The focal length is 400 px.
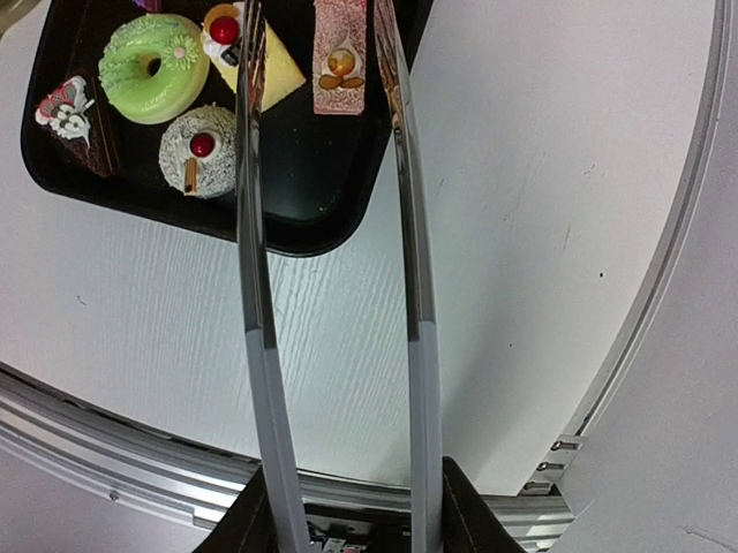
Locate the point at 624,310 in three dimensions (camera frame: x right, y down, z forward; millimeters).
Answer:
(218, 28, 278)

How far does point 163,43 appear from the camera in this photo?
17.4cm

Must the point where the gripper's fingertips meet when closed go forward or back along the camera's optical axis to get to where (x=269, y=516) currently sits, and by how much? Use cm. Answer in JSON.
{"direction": "back", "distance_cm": 1.9}

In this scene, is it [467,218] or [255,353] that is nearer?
[255,353]

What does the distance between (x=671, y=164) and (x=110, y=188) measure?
0.41 m

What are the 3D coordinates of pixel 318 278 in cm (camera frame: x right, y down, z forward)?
(-2.7, 0.1, 25.6)

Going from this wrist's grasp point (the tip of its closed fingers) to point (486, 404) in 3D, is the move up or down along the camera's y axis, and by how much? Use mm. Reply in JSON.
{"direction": "down", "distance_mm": 51}

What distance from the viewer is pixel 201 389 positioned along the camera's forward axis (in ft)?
0.92

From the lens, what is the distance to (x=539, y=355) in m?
0.29

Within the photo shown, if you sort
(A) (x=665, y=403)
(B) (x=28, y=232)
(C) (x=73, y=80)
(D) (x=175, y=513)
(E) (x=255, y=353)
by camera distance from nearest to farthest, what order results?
(E) (x=255, y=353), (C) (x=73, y=80), (B) (x=28, y=232), (A) (x=665, y=403), (D) (x=175, y=513)

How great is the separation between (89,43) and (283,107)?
15.1cm

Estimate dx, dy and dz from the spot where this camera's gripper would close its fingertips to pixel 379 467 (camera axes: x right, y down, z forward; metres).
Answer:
(0.017, 0.111, 0.221)

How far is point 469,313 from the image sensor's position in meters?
0.27

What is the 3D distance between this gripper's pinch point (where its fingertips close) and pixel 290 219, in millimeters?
178

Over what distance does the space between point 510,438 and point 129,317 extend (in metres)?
0.33

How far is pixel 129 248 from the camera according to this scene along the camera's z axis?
0.24m

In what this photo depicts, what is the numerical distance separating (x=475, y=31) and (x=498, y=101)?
0.05 meters

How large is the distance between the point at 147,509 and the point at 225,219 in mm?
306

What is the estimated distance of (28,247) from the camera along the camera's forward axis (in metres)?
0.23

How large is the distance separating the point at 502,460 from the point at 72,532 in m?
0.52

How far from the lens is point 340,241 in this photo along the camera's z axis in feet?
0.73

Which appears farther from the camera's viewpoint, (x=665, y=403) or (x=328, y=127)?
(x=665, y=403)

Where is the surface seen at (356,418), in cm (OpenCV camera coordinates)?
(-0.3, 11.0, 29.4)

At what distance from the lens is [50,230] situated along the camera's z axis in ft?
0.76

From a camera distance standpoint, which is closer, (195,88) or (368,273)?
(195,88)

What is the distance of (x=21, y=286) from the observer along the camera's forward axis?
0.800 ft

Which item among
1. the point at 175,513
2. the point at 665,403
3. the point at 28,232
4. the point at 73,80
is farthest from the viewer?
the point at 175,513
